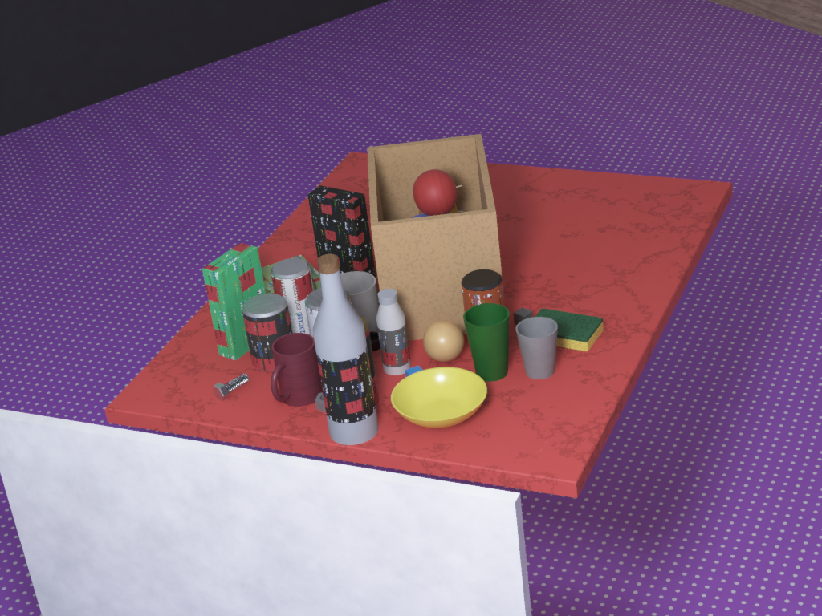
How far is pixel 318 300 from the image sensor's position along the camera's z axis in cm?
264.1

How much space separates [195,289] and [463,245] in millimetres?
1899

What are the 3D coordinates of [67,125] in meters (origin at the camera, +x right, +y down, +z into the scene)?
(-1.149, -0.610, 5.477)

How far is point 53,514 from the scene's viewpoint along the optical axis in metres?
2.421

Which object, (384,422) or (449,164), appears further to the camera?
(449,164)

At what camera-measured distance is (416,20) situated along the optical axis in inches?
234.99

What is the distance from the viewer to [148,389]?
2.673 meters

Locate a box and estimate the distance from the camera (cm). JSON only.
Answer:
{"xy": [342, 228], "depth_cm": 283.5}

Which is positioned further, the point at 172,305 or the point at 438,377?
the point at 172,305

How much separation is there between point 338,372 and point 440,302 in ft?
1.081

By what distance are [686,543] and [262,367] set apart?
1.066 m

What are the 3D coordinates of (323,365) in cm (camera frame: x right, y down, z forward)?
(-12.9, 8.5, 241.6)

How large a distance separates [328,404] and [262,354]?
24.6 centimetres

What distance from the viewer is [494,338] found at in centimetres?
253.3

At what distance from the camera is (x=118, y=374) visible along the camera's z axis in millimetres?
4074

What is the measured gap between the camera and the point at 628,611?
3.126 m

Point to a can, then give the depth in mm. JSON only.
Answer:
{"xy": [265, 327], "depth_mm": 2631}

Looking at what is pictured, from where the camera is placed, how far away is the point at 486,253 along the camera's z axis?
8.656 feet

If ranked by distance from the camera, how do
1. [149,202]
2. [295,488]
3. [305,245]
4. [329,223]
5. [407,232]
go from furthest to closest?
1. [149,202]
2. [305,245]
3. [329,223]
4. [407,232]
5. [295,488]
